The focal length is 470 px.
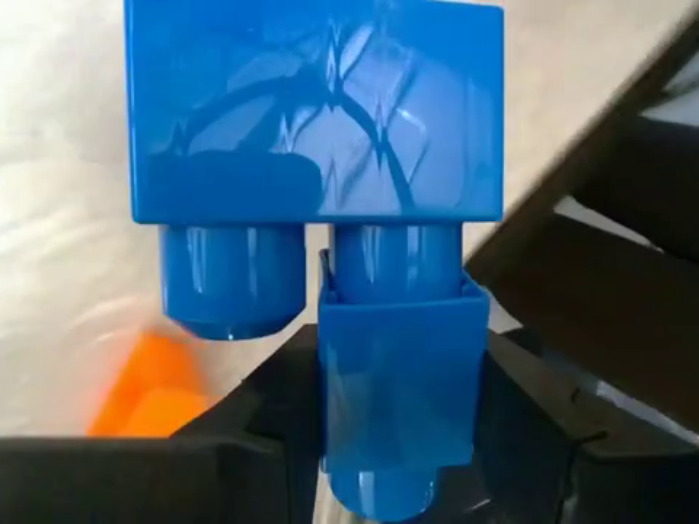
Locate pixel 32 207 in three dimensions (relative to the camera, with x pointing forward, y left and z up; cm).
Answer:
(13.9, 9.6, 1.7)

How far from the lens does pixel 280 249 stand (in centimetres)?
7.6

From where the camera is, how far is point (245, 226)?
0.07 meters

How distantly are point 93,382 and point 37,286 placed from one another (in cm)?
4.6

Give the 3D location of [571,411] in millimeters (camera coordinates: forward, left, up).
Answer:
(67, -31, -21)

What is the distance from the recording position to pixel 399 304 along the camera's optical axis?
0.08 metres

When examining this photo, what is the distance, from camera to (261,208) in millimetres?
71

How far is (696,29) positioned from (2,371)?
0.32 m

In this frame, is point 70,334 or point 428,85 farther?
point 70,334

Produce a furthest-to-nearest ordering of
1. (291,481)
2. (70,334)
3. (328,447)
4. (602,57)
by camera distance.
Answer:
(602,57) > (70,334) > (328,447) > (291,481)

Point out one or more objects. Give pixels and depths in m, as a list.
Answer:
- blue block (313, 118): 0.070 m

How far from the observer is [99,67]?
13.0cm

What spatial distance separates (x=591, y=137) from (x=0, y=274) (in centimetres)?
24.9

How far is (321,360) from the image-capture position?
8.5 centimetres

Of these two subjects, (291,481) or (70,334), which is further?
(70,334)

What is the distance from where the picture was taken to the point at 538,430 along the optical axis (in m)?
0.07

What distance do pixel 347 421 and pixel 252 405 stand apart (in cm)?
2.4

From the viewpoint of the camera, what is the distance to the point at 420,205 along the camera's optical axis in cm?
7.5
